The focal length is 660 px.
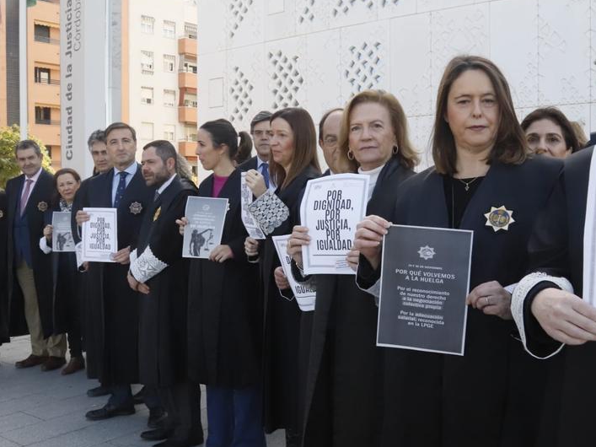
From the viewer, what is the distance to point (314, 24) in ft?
48.1

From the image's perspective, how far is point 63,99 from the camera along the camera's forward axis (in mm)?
10474

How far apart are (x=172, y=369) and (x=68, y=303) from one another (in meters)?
2.60

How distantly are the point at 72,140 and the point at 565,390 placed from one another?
30.9 feet

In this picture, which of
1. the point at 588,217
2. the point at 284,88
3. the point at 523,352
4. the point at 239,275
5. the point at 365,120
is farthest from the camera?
the point at 284,88

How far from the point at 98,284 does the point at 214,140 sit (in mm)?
1754

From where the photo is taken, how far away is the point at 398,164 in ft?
10.2

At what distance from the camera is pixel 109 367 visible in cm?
543

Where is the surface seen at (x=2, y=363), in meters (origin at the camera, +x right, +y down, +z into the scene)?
(-3.35, 1.59, 7.83)

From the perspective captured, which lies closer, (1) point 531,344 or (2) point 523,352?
(1) point 531,344

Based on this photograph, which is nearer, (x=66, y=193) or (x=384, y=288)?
(x=384, y=288)

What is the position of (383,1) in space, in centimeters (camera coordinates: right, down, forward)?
(174, -452, 1343)

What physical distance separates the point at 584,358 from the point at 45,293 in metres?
6.56

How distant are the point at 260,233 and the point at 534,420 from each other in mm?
2469

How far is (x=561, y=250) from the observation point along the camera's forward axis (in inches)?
71.9

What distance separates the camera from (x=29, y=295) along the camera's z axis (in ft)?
25.0

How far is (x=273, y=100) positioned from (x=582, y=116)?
23.9 feet

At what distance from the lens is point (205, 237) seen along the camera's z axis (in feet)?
15.0

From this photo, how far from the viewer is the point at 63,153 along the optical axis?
10.3 meters

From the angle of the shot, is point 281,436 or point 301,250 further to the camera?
point 281,436

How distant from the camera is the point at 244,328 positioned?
14.7 ft

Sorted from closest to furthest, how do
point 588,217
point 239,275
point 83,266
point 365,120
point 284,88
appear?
point 588,217, point 365,120, point 239,275, point 83,266, point 284,88

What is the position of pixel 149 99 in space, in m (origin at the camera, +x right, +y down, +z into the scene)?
(-11.06, -9.34, 51.06)
